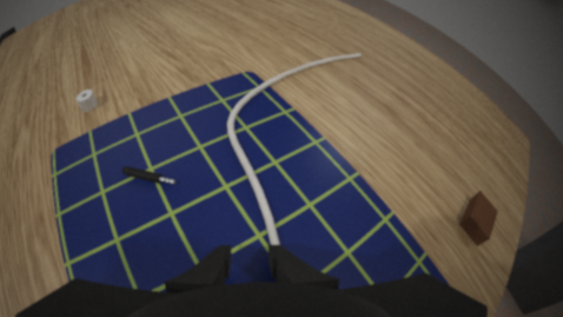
Operator: gripper to the plug: go left or go right? Return JSON.
Robot: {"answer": "left"}
Operator: How far do the fingertips need to slide left or right to match up with the gear? Report lengths in millimeters. Return JSON. Positive means right.
Robot: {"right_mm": -190}
Operator: Sideways move to line up with the block, please. Report lengths in millimeters. Return JSON. Use signs: + is right.
Robot: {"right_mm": 225}
Operator: Tell me how much farther the gripper must advance to line up with the plug. Report lengths in millimeters. Return JSON.
Robot: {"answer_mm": 36}
Operator: the spot at pixel (1,205) less than 600mm from the end effector fingertips
Return JSON.
Robot: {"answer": true}
Operator: From the tips of the fingers, how far forward along the approach axis is the gear? Report lengths in millimeters. Return JSON.
Robot: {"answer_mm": 81}
Operator: In your own frame, how far and which ways do you need to move to touch the spot at pixel (277,103)? Report lengths in millimeters. Return JSON. Positive means right and up and forward.
Robot: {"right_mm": 32, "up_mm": 131, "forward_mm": 105}
Operator: How far does the hand need to go straight ahead to be even with the block? Report lengths in millimeters. Return JSON.
Robot: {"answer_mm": 5}
